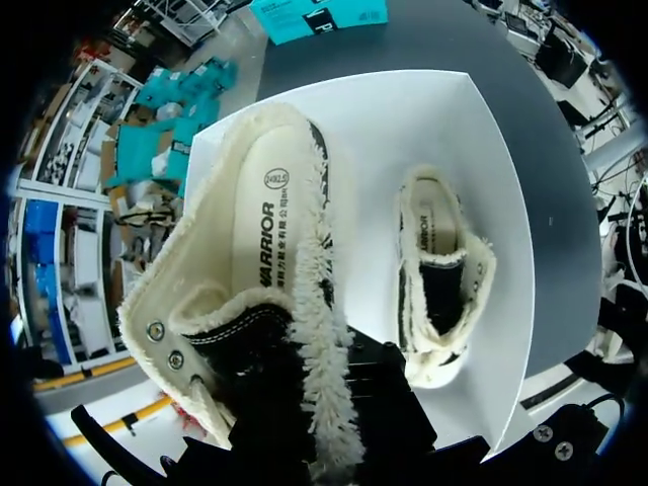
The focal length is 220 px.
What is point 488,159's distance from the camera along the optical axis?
0.463ft

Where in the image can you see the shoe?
[254, 294]

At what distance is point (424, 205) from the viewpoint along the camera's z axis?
0.230m

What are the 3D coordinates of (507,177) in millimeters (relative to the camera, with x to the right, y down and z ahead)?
(140, -56, 118)

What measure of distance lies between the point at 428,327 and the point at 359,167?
0.217 meters

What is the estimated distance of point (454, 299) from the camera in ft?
0.587

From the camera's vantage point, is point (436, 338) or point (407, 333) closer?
point (436, 338)

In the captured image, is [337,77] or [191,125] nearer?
[337,77]

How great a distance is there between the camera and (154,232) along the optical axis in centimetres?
103.5

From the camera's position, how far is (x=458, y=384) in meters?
0.220

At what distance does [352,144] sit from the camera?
0.266m

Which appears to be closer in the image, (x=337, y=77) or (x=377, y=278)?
(x=377, y=278)

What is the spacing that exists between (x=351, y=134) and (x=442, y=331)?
0.248 meters

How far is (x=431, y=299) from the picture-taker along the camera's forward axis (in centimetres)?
18.2

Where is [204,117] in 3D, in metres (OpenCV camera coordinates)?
(-0.899, -0.937, 1.121)

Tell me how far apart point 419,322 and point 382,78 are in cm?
22.5

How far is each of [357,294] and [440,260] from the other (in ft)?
0.415

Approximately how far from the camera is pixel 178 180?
3.025 ft

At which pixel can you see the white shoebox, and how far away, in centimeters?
(476,203), 19.1 centimeters
